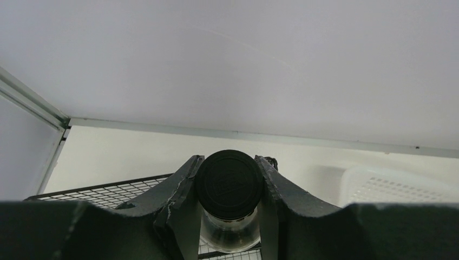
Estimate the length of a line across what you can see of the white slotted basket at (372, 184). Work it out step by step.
Real span ≈ 16.2 cm
Edge pixels: (340, 186), (443, 183)
Apparent span = √((443 - 340)² + (186 - 183)²) = 103 px
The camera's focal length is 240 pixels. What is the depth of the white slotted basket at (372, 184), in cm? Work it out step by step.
Depth = focal length × real span / apparent span = 240 × 16.2 / 103 = 37.7 cm
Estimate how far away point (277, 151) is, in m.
0.51
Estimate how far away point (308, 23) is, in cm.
26.0
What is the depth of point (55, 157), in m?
0.52
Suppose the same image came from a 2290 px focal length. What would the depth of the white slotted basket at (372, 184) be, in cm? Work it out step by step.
Depth = focal length × real span / apparent span = 2290 × 16.2 / 103 = 360.2 cm
